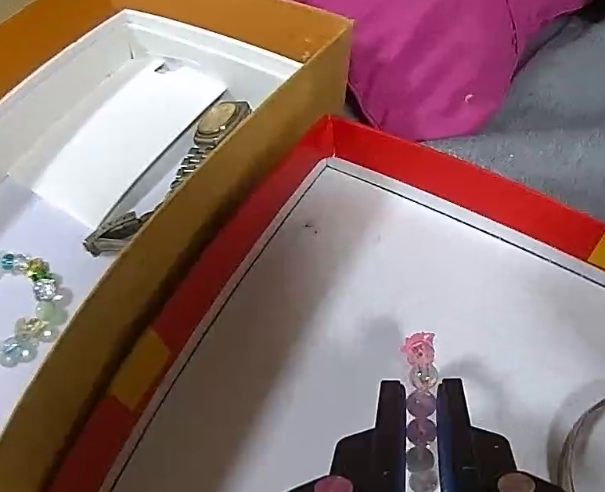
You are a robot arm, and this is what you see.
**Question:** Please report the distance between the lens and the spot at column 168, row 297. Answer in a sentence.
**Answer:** The spot at column 168, row 297 sits about 15.5 centimeters away.

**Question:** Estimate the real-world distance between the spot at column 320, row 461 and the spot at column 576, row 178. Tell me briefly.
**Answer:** Just about 18.4 centimeters.

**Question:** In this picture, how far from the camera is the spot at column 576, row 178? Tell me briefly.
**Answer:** Around 21.4 centimeters.

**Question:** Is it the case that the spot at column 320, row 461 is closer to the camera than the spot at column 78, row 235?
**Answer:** Yep.

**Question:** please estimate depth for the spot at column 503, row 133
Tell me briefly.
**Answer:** About 22.1 centimeters.

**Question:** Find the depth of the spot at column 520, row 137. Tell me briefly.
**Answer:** 22.0 centimeters.

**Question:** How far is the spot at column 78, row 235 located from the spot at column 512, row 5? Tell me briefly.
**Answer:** ~26.7 centimeters

